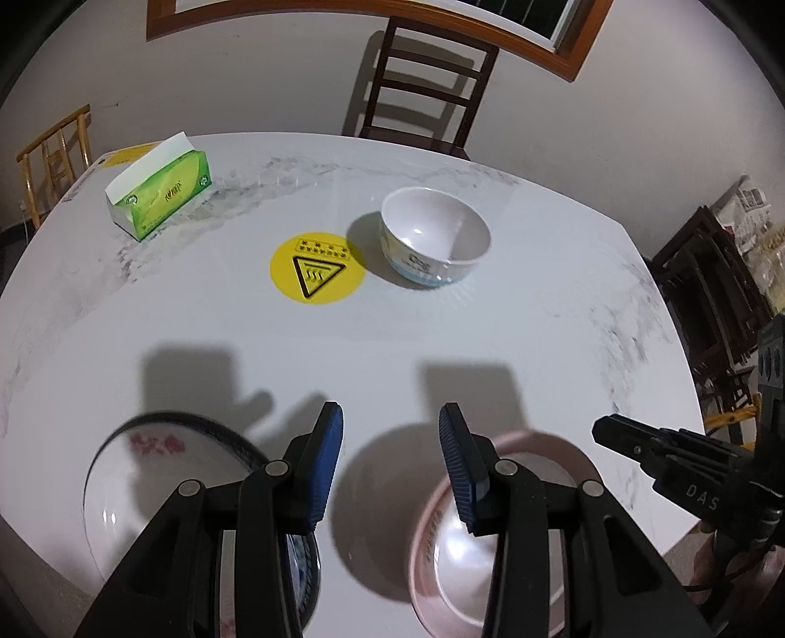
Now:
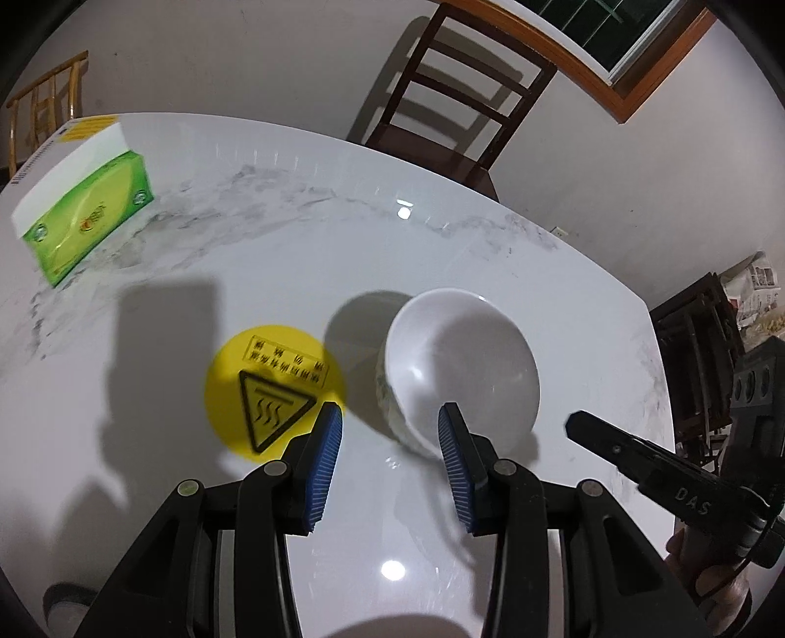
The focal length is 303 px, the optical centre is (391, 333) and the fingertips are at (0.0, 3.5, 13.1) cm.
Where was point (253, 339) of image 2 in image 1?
[300, 240]
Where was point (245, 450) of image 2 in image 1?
[299, 296]
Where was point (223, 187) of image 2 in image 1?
[261, 171]
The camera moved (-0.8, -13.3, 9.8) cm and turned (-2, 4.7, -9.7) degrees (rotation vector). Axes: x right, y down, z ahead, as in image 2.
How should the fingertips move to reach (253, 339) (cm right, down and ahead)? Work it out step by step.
In image 1: (300, 240)
Lens distortion: too large to triangulate
Estimated depth ~ 19.8 cm
Right of the camera ~ -9.7 cm
Down from the camera ~ 0.4 cm
Offset = (right, down, depth) - fingertips = (-9.7, 0.4, 19.8) - (0.0, 3.5, 13.1) = (-9.7, -3.1, 6.7) cm
Between the fingers? no
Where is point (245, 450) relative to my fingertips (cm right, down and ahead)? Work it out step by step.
In image 1: (299, 296)
Lens distortion: too large to triangulate
Estimated depth ~ 16.6 cm
Right of the camera ~ -9.3 cm
Down from the camera ~ 7.4 cm
Offset = (right, down, depth) - fingertips = (-9.3, 7.4, 16.6) - (0.0, 3.5, 13.1) = (-9.3, 3.9, 3.5) cm
Between the fingers? no
